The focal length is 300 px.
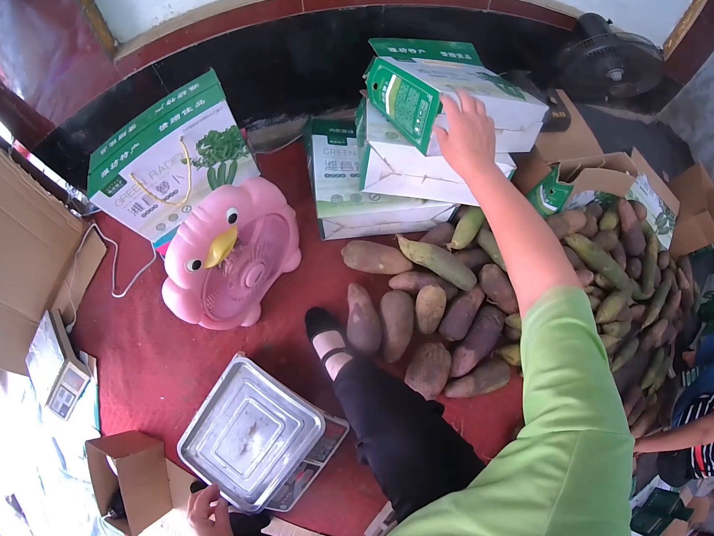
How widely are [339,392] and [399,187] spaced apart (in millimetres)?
459

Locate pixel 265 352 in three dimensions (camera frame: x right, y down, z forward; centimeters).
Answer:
(-23.7, 21.6, 71.8)

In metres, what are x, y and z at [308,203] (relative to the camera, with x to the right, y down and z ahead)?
(-0.137, -0.181, 0.817)

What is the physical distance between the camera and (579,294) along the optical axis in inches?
8.83

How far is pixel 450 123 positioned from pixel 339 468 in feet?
2.57

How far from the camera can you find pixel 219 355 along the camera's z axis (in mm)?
709

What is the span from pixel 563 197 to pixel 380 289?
1.794 ft

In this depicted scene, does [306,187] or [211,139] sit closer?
[211,139]

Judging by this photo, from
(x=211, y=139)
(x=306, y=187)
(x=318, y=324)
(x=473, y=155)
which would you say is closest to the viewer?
(x=473, y=155)

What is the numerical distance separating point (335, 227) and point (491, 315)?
1.453ft

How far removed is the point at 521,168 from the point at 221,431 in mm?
1103

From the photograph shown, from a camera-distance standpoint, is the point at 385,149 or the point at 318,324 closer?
the point at 385,149

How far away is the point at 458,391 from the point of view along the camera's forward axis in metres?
0.65

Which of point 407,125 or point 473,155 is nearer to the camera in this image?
point 473,155

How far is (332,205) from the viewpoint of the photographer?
2.243 ft

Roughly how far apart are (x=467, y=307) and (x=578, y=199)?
0.51 meters

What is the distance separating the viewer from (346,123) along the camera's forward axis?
0.89 meters

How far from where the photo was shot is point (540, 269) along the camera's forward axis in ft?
0.88

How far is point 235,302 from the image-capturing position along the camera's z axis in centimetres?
61.7

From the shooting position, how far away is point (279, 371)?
69.2 centimetres

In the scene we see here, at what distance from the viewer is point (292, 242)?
2.382 feet

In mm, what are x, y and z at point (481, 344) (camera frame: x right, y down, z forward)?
(298, 187, 658)

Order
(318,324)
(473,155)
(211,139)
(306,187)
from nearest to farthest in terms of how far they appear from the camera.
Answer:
(473,155)
(211,139)
(318,324)
(306,187)
